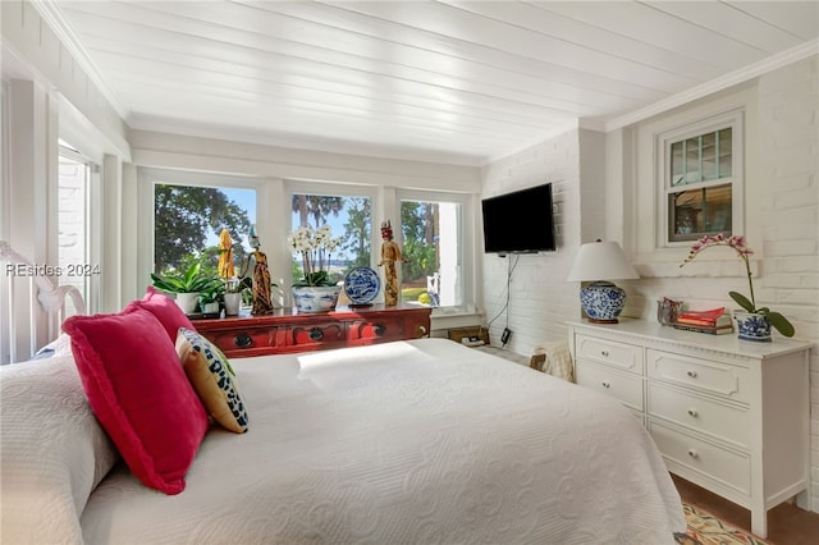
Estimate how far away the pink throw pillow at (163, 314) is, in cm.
137.8
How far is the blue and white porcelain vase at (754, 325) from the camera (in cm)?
186.9
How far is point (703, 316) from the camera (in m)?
2.127
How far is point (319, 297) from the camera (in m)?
2.617
